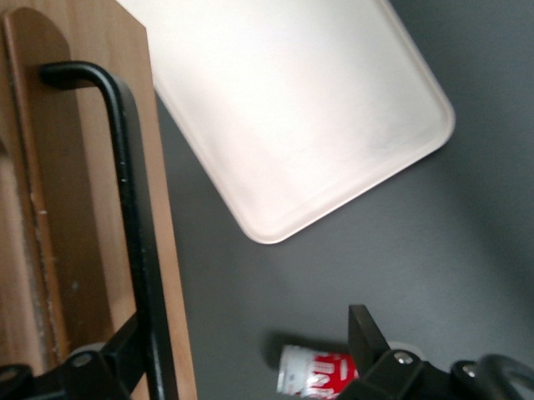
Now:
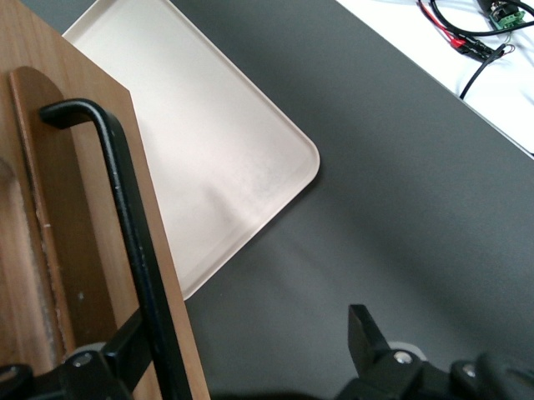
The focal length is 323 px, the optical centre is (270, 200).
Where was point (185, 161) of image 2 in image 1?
[300, 97]
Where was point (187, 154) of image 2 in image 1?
[303, 90]
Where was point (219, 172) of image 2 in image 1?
[335, 117]
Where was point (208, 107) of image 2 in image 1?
[337, 40]
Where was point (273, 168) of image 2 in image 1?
[395, 125]
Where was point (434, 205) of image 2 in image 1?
out of view
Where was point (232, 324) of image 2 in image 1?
[316, 275]
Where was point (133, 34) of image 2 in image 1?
out of view
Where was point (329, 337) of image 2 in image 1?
[410, 305]
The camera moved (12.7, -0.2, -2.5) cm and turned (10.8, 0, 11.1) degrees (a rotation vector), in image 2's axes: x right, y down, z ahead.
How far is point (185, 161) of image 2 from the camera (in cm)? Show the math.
Same point in image 1: (300, 97)
Lens distortion: small
Corrected for the turn = (300, 97) rotated by (-10.8, 0, -11.1) degrees = (285, 157)
Parallax in x = 285 - 185 = 100 px
Pixels from centre = 285 - 270 = 15 px
Depth = (focal length * move right - pixels from centre * move ahead) / parallax = (323 * 12.7 - 15 * (-2.5)) / 100 = (4102.1 - (-37.5)) / 100 = 4139.6 / 100 = 41.4 cm
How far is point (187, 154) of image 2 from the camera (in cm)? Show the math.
Same point in image 1: (303, 90)
Lens distortion: small
Corrected for the turn = (303, 90) rotated by (-10.8, 0, -11.1) degrees = (286, 150)
Parallax in x = 286 - 187 = 99 px
Pixels from centre = 286 - 270 = 16 px
Depth = (focal length * move right - pixels from centre * move ahead) / parallax = (323 * 12.7 - 16 * (-2.5)) / 99 = (4102.1 - (-40)) / 99 = 4142.1 / 99 = 41.8 cm
